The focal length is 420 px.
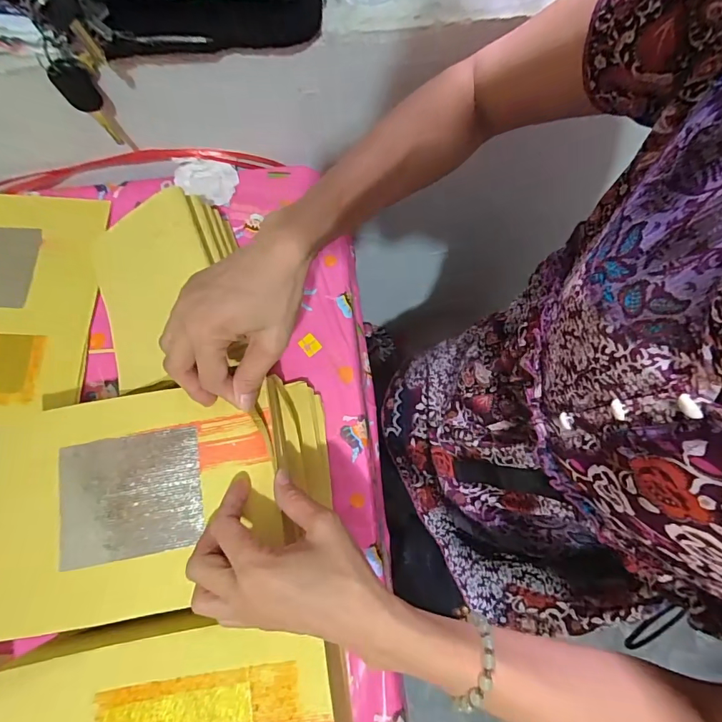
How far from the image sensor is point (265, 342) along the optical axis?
29.1cm

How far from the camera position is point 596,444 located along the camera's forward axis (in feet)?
0.91

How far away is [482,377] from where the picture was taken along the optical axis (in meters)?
0.46

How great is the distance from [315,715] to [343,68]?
524 millimetres

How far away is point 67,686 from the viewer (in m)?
0.29

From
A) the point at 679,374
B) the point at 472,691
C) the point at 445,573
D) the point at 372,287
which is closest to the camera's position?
the point at 679,374

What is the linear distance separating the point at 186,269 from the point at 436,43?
30.4 centimetres

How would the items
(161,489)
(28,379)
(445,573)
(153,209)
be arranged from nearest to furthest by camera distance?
(161,489) → (153,209) → (28,379) → (445,573)

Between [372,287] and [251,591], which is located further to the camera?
[372,287]

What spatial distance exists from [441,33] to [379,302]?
64.2cm

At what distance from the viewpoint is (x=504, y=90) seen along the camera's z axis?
1.020 ft

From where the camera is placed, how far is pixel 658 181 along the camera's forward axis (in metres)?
0.21

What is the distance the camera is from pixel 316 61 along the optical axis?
38.3 centimetres

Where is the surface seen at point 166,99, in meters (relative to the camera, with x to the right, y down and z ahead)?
(-0.187, -0.253, 0.403)

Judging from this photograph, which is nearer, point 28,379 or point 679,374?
point 679,374

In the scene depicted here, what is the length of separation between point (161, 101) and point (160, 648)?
1.549 feet

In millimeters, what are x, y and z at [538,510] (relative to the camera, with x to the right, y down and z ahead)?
(175, 148, 412)

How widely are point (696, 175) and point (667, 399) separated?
109 millimetres

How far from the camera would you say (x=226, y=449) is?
0.33 metres

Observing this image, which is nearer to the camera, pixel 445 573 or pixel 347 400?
pixel 347 400

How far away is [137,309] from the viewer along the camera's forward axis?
14.94 inches

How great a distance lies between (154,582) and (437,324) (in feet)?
2.77

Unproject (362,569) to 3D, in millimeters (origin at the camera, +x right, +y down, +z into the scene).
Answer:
(1, 131, 263)
